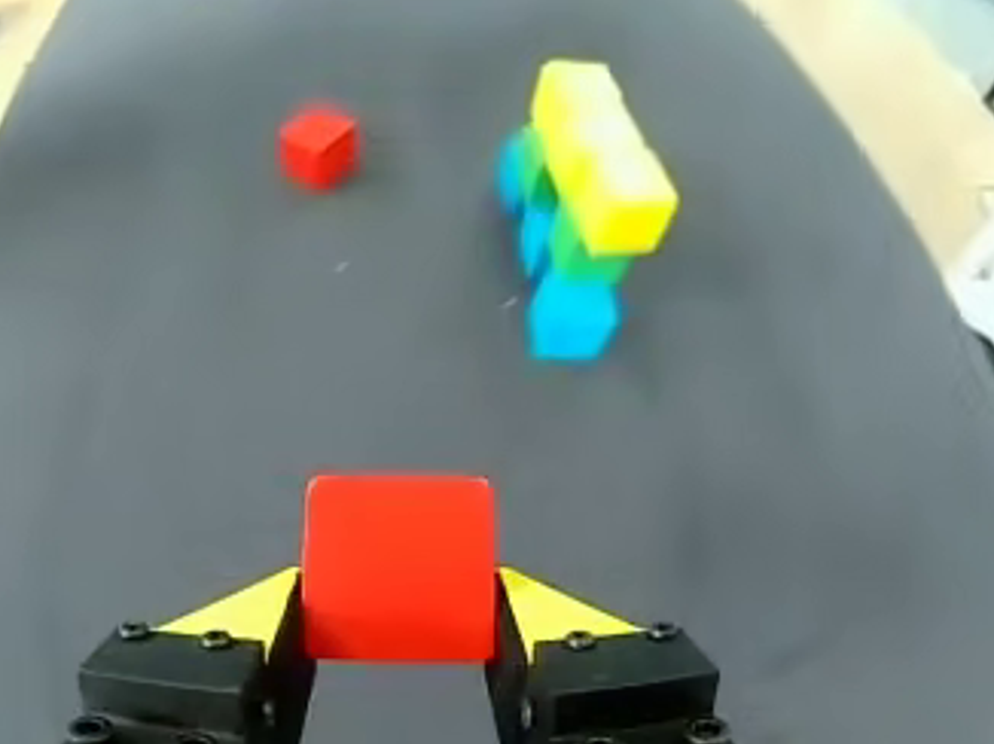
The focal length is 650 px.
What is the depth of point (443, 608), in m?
0.089
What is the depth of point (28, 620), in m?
0.212
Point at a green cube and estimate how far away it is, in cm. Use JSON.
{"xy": [574, 260], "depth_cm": 27.4}
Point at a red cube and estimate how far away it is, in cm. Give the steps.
Pixel: (318, 138)
Edge pixels: (282, 149), (358, 149)
Apparent span = 358 - 282 = 76 px
Actual span ~ 4.2 cm
Distance from the camera = focal length * actual span / apparent span = 650 * 4.2 / 76 = 35.9 cm
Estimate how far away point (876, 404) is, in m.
0.302
